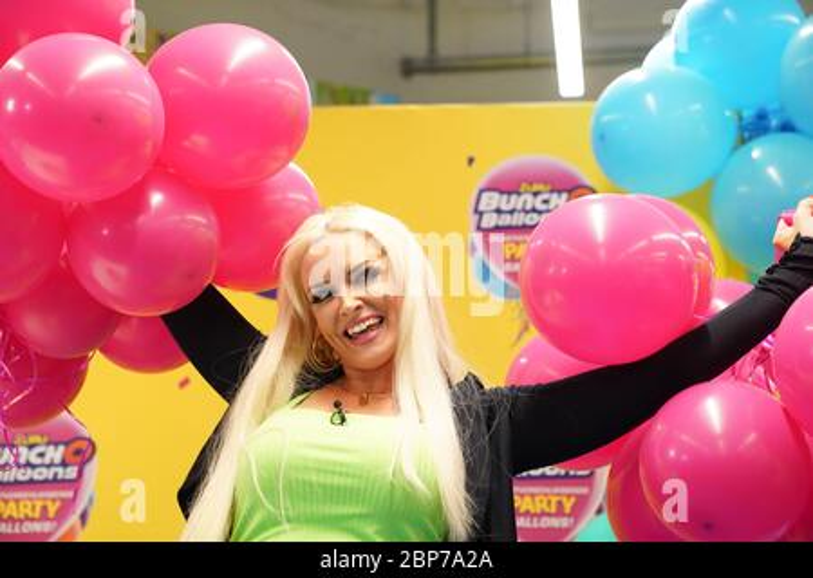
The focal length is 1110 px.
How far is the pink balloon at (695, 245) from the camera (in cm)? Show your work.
Edge pixels: (640, 194), (703, 316)
Actual size ≈ 21.5 cm
Size in pixels = √((703 - 640)² + (316 - 194)²) = 137 px
Distance from the camera = focal length × actual size / size in pixels = 1110 × 21.5 / 137 = 174.2 cm
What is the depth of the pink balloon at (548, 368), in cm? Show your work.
Edge pixels: (530, 338), (609, 464)
Actual size ≈ 24.3 cm
Size in pixels = √((609 - 530)² + (464 - 338)²) = 149 px
Distance from the camera = focal length × actual size / size in pixels = 1110 × 24.3 / 149 = 181.0 cm
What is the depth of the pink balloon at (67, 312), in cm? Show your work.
Edge pixels: (30, 291), (94, 350)
Actual size ≈ 13.8 cm
Size in pixels = √((94 - 30)² + (350 - 291)²) = 87 px
Distance from the camera = focal length × actual size / size in pixels = 1110 × 13.8 / 87 = 176.1 cm
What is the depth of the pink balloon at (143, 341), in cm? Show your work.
Edge pixels: (99, 350), (182, 350)
Actual size ≈ 14.2 cm
Size in pixels = 182 - 99 = 83 px
Distance from the camera = focal length × actual size / size in pixels = 1110 × 14.2 / 83 = 189.9 cm
